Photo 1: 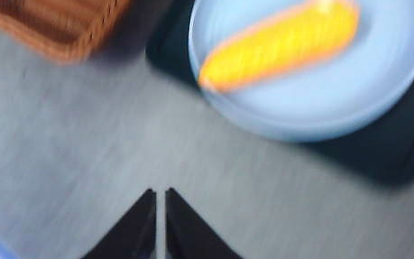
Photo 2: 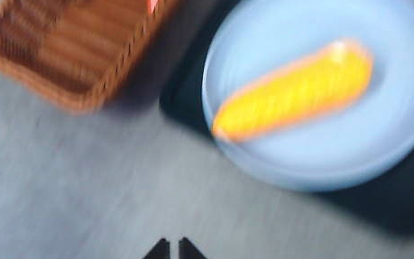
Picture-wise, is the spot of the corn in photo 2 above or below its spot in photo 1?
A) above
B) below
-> B
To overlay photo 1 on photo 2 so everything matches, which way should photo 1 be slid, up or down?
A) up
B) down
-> B
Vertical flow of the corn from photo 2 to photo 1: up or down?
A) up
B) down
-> A
